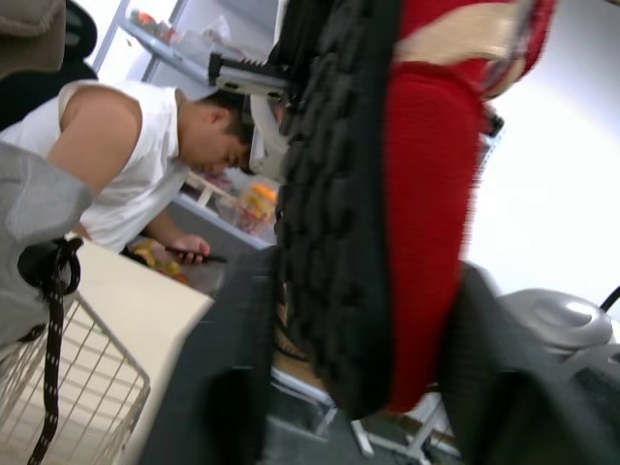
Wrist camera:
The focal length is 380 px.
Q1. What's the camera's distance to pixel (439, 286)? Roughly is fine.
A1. 7 centimetres

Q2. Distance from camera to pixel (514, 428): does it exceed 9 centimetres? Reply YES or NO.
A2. NO

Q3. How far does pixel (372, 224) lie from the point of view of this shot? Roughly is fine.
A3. 7 centimetres

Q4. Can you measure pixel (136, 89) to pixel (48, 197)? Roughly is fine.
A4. 81 centimetres

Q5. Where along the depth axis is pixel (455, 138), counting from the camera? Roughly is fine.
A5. 7 centimetres

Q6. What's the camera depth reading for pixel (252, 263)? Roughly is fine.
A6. 7 centimetres

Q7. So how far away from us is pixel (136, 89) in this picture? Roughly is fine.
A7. 83 centimetres

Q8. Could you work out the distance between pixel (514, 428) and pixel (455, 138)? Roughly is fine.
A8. 5 centimetres

